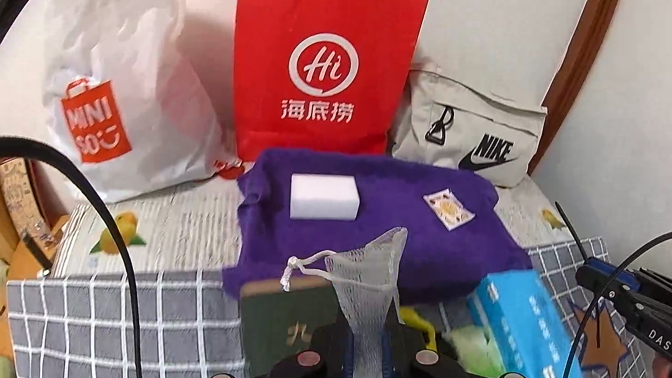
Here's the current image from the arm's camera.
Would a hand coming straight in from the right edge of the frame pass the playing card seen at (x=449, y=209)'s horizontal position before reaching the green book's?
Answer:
Yes.
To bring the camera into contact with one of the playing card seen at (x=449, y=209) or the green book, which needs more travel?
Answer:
The playing card.
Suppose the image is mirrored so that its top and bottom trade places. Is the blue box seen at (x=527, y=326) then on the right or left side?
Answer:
Right.
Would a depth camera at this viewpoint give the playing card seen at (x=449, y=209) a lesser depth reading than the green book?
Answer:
No.
